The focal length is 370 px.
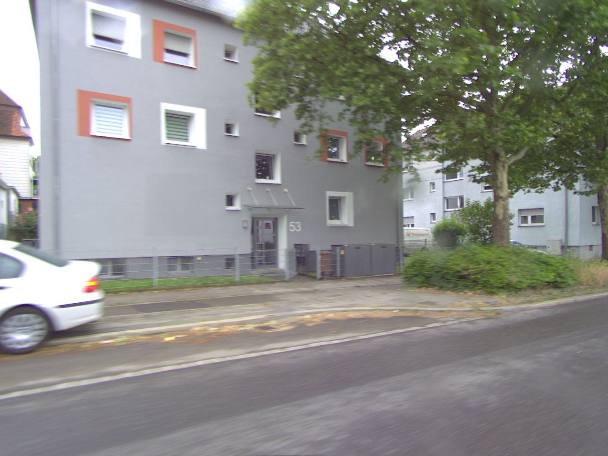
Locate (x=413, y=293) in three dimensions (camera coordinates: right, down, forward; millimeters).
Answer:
(2572, 1480, 8878)

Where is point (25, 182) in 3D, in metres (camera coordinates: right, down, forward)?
(-25.92, -4.05, 33.94)

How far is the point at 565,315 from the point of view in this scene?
7.05 meters

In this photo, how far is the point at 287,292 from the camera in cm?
999

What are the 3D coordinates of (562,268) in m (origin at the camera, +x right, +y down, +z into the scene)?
(6.62, 1.00, 9.84)

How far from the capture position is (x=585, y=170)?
13591 millimetres

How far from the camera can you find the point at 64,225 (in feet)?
38.2

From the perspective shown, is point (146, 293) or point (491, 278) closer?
point (491, 278)

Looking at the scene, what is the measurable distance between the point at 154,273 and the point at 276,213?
5607 millimetres

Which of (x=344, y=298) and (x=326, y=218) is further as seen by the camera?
(x=326, y=218)

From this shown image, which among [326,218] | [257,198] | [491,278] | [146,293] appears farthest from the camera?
[326,218]

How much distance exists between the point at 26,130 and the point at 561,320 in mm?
42477

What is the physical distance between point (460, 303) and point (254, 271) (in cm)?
801

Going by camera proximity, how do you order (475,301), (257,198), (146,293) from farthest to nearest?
(257,198)
(146,293)
(475,301)

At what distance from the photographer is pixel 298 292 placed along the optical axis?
396 inches

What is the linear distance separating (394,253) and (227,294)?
39.6 feet

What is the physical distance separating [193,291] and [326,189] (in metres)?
8.91

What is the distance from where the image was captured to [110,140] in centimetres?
1235

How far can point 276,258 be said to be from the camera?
643 inches

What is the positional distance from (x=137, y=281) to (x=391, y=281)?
26.5ft

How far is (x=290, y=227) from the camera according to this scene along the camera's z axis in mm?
16167

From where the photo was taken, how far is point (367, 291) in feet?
31.2

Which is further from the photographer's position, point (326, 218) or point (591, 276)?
point (326, 218)
